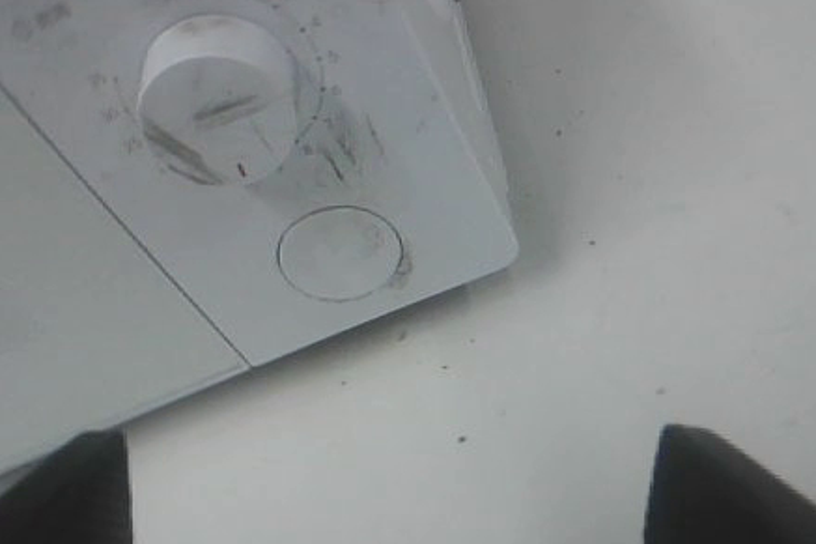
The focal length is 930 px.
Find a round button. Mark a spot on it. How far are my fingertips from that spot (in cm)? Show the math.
Where the fingertips would meet: at (387, 495), depth ≈ 12.0 cm
Round button: at (335, 255), depth ≈ 26.6 cm
Ahead = object depth − fingertip depth = 26.6 − 12.0 = 14.6 cm
Right of the fingertips ≈ -1.5 cm
Down from the fingertips ≈ -3.1 cm
Distance = √(ahead² + right² + down²) = √(14.6² + (-1.5)² + (-3.1)²) = 15.0 cm
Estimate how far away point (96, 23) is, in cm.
21.4
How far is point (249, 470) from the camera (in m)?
0.29
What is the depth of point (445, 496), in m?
0.25
